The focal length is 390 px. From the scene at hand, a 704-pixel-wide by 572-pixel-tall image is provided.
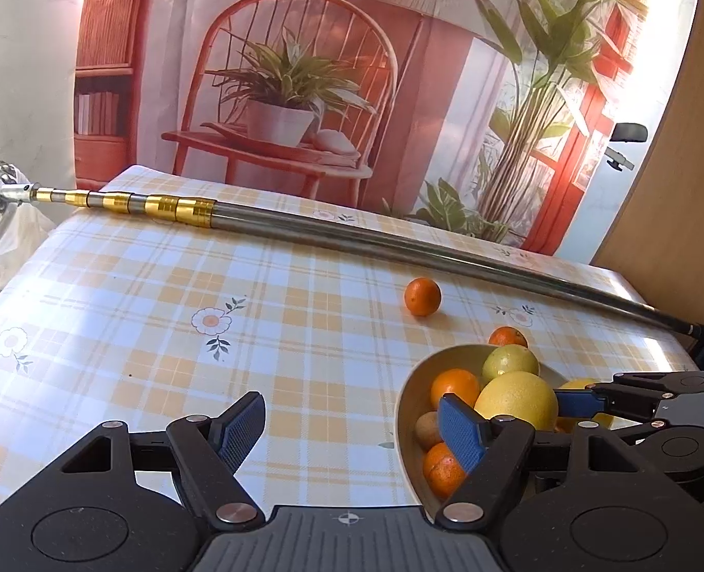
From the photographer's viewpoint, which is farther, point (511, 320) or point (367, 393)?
point (511, 320)

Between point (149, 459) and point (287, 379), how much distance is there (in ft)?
0.58

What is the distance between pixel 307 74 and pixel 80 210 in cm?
50.6

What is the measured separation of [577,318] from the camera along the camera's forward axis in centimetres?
43.8

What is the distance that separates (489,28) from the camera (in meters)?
0.60

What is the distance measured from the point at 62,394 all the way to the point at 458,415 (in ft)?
0.77

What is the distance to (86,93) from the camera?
0.64m

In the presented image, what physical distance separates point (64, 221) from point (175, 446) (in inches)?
15.86

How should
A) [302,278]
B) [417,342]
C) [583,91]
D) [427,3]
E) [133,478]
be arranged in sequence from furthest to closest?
[583,91] → [427,3] → [302,278] → [417,342] → [133,478]

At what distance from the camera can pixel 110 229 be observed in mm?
344

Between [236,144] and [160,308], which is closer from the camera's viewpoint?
[160,308]

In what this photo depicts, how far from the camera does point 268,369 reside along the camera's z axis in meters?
0.26

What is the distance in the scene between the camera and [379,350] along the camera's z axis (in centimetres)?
30.6

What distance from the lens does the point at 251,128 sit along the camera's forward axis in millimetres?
736

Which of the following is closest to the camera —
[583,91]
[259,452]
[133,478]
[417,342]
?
[133,478]

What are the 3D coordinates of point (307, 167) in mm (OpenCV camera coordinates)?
(-93, -251, 787)

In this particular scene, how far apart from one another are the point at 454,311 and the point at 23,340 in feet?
1.27

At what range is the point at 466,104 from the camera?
0.70 m

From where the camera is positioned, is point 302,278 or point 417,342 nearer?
point 417,342

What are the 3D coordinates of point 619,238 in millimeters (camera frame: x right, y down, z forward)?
(567, -108, 672)

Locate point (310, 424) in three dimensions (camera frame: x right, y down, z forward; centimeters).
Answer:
(-2.7, 8.7, 23.3)

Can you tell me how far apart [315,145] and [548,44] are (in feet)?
1.80

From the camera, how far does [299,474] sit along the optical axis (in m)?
0.20
